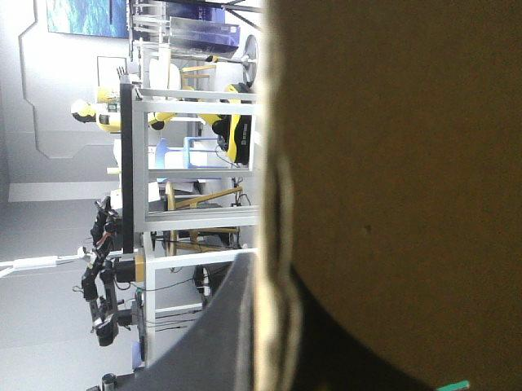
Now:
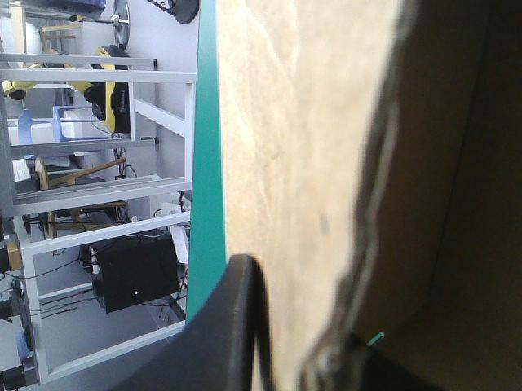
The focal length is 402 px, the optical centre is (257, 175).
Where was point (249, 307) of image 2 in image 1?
on the gripper
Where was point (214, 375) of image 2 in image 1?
on the gripper
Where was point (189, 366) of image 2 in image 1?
on the gripper
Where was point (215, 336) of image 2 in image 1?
on the gripper
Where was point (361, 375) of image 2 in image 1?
on the gripper
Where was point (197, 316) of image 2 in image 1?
on the gripper
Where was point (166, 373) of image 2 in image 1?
on the gripper
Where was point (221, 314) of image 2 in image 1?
on the gripper
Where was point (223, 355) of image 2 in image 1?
on the gripper
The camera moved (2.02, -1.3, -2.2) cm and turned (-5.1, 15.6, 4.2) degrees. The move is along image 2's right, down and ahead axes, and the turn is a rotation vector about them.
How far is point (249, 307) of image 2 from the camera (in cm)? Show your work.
In image 1: it moves with the camera, so can't triangulate
Depth by eye ≈ 8.8 cm
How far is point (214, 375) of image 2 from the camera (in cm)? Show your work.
In image 1: it moves with the camera, so can't triangulate
Depth by eye ≈ 6.2 cm
